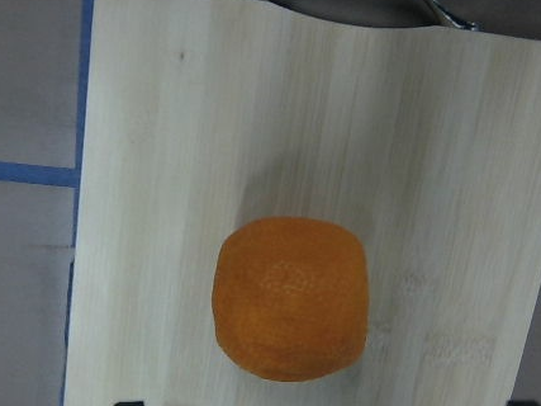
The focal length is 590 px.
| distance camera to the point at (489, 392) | 11.8 in |
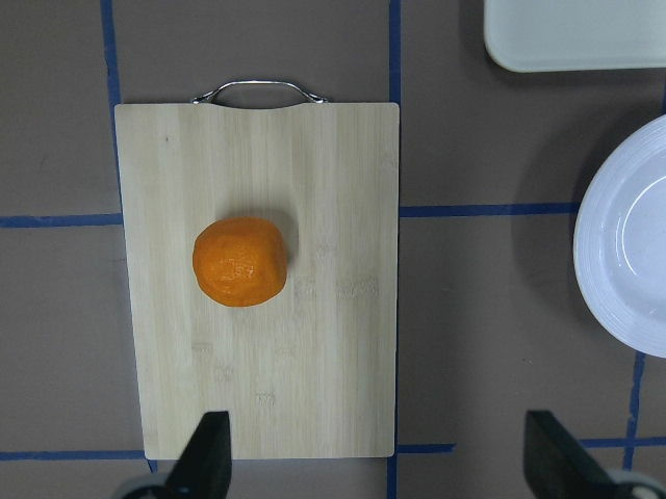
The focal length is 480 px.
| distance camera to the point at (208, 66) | 15.9 in |
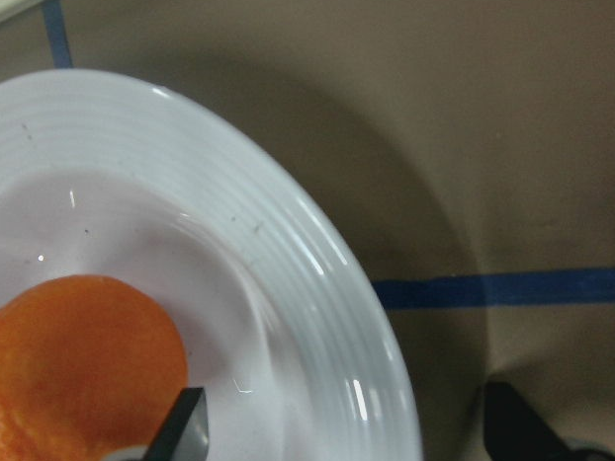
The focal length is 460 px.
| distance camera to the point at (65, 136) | 5.8 in |
